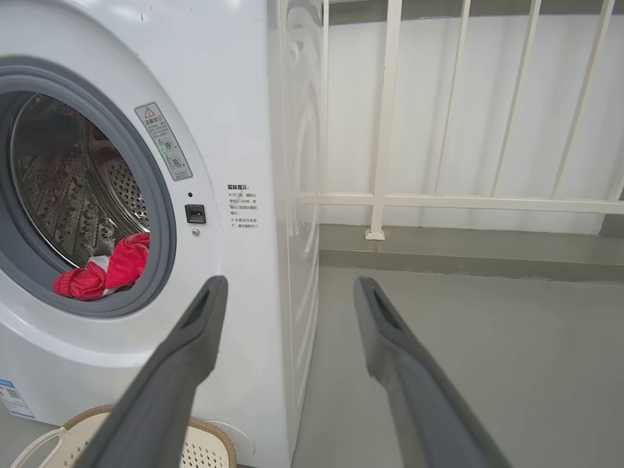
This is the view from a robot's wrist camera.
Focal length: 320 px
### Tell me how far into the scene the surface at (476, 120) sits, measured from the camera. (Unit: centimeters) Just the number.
115.2

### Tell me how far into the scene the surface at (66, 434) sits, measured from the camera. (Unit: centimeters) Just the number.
41.7

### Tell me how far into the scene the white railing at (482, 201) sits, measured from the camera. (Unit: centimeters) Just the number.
119.1

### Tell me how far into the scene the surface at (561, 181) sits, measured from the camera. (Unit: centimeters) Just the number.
114.8

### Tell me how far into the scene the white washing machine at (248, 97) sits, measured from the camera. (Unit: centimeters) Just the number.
28.2

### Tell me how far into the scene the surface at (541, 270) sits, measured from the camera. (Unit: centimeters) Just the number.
111.9

